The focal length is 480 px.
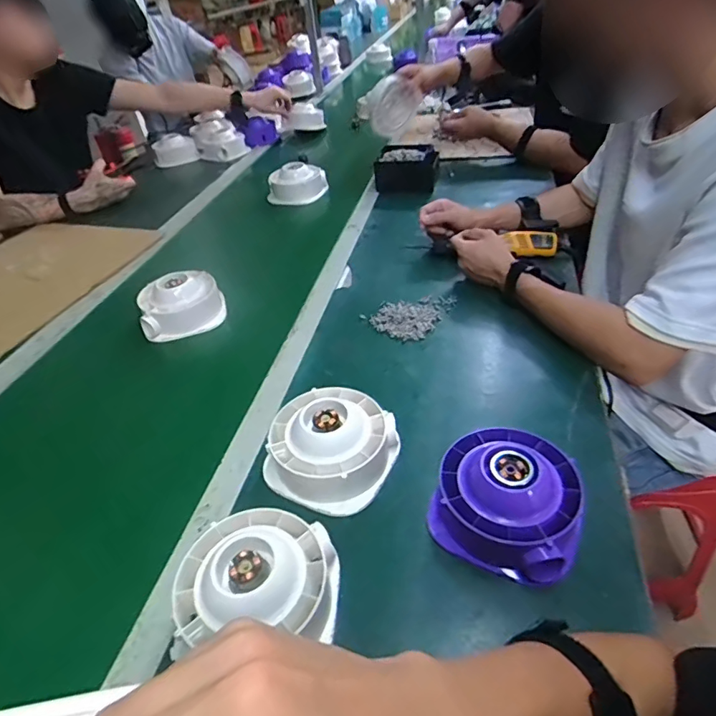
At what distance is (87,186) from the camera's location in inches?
45.34

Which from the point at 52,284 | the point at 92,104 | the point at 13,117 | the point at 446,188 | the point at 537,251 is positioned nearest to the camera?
the point at 537,251

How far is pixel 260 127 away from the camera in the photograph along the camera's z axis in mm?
1512

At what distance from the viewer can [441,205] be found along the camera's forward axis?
86.6cm

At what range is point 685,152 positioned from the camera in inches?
22.87

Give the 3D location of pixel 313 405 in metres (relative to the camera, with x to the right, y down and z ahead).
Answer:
(-0.049, 0.052, 0.529)

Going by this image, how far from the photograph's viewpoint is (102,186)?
1173 mm

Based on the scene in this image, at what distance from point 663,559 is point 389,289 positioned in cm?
96.9

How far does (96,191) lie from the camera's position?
1.17 m

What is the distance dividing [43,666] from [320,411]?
645mm

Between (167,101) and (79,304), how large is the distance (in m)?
0.81

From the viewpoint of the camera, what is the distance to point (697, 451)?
0.72 m

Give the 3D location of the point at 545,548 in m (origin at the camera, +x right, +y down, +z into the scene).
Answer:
(0.159, 0.162, 0.413)

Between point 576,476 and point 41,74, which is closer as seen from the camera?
point 576,476

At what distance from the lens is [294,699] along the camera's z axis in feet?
0.45

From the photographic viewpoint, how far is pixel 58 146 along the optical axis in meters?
1.35

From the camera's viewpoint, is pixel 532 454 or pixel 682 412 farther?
pixel 682 412

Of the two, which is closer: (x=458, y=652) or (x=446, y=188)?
(x=458, y=652)

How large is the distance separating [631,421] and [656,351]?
9.47 inches

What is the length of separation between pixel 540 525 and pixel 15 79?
5.172 feet

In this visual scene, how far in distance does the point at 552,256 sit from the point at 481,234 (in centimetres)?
16.1

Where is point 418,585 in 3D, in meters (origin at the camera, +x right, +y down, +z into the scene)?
(0.055, 0.208, 0.443)

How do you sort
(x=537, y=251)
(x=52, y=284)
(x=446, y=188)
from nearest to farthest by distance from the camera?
(x=537, y=251) → (x=52, y=284) → (x=446, y=188)
